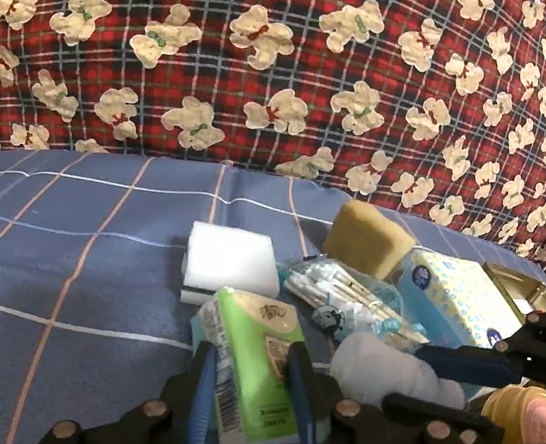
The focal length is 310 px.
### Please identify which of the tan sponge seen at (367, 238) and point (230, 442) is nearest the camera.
point (230, 442)

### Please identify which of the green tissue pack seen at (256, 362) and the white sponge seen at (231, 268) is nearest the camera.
green tissue pack

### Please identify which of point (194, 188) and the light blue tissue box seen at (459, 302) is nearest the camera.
light blue tissue box seen at (459, 302)

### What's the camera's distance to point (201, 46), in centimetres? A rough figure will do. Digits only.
29

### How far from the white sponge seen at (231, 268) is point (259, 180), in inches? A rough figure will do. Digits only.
8

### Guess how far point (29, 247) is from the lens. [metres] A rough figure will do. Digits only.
0.18

